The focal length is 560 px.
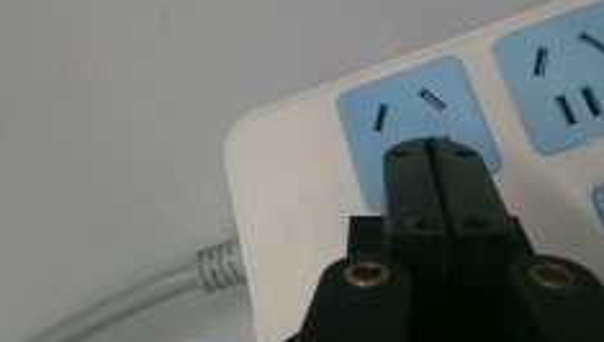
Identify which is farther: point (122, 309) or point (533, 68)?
point (122, 309)

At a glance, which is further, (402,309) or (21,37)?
(21,37)

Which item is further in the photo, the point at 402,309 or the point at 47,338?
the point at 47,338

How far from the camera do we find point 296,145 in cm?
14.5

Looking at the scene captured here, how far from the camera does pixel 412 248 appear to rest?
75mm

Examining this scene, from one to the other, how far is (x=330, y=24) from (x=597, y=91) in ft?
0.304

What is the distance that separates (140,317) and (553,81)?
5.37 inches

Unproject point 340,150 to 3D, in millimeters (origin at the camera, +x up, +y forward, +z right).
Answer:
(5, 141, 10)

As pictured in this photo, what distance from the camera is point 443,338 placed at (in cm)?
7.6

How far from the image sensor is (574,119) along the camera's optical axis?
0.407ft

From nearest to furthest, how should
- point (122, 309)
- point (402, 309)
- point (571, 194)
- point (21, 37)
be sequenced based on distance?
point (402, 309) < point (571, 194) < point (122, 309) < point (21, 37)

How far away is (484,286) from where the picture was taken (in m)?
0.073

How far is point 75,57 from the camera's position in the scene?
8.60 inches

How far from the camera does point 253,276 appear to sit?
0.139m

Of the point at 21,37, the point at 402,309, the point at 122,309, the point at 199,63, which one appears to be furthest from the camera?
the point at 21,37

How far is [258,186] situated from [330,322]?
0.278 feet

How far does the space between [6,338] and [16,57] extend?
4.13 inches

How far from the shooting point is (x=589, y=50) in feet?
0.418

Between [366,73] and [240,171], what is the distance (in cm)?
4.2

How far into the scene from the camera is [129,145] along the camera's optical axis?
19.8 centimetres

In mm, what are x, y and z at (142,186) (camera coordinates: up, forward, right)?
(-5, 192, -51)

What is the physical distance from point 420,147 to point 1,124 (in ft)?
0.582

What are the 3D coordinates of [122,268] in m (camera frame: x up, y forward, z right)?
(-0.030, 0.185, -0.055)
